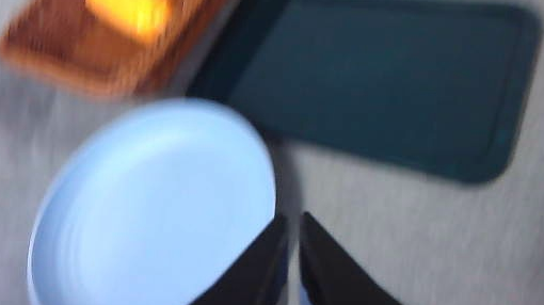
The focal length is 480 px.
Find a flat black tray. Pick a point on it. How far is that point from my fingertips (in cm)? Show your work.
Where the fingertips would meet: at (295, 227), depth ≈ 12.3 cm
Flat black tray: at (378, 76), depth ≈ 38.0 cm
Forward = object depth − fingertip depth = 38.0 − 12.3 = 25.7 cm
Right of the fingertips ≈ 6.8 cm
Down from the fingertips ≈ -5.8 cm
Straight-line distance = √(forward² + right² + down²) = √(25.7² + 6.8² + (-5.8)²) = 27.2 cm
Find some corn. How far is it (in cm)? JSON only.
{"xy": [128, 4], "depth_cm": 46.0}
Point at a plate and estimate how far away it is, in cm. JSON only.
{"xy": [155, 209], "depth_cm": 38.7}
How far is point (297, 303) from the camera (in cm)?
31.5
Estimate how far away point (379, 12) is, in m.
0.411
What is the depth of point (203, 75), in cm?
44.1
